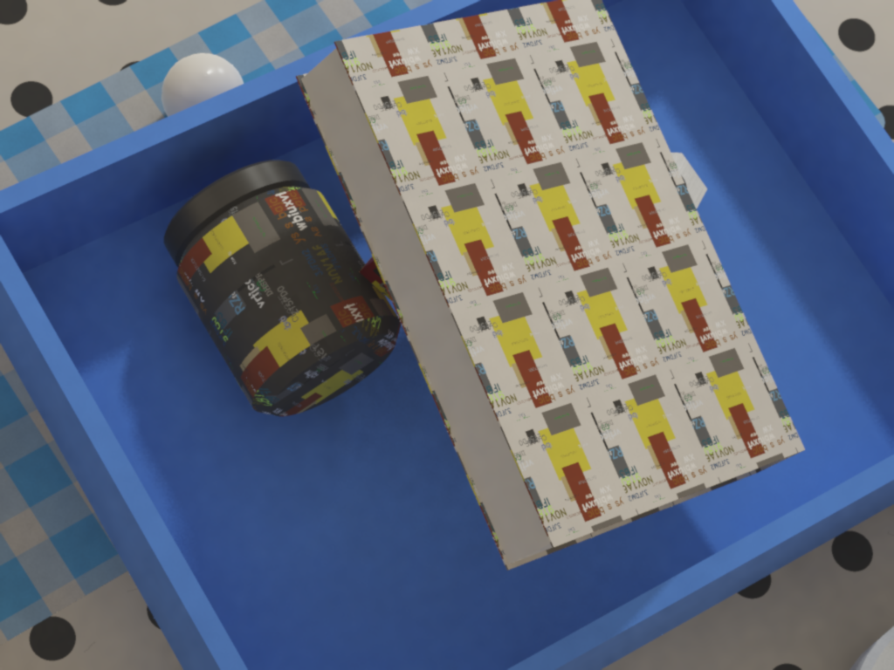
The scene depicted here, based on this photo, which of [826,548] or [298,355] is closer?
[298,355]

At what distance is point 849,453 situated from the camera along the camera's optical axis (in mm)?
1115

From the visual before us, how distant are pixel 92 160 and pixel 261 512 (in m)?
0.17

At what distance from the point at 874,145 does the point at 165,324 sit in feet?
1.12

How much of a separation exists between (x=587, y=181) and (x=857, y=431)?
0.20 m

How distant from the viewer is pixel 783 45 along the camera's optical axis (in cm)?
113.3

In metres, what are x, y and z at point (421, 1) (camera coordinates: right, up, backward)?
(-0.013, 0.168, -1.182)

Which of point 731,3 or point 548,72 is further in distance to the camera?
point 731,3

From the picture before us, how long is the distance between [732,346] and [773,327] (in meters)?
0.10

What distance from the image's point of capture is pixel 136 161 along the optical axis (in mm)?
1048

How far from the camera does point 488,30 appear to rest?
1.02m

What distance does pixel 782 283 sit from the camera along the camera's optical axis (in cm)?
114.6

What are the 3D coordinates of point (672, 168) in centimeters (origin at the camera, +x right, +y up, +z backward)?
(10.2, 7.5, -105.7)

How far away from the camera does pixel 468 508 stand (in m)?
1.07

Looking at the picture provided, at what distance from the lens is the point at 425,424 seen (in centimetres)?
108.7

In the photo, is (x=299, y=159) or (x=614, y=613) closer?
(x=614, y=613)

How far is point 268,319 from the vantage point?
3.346 ft

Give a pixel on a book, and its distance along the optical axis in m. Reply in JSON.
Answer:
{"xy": [547, 270], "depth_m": 0.993}
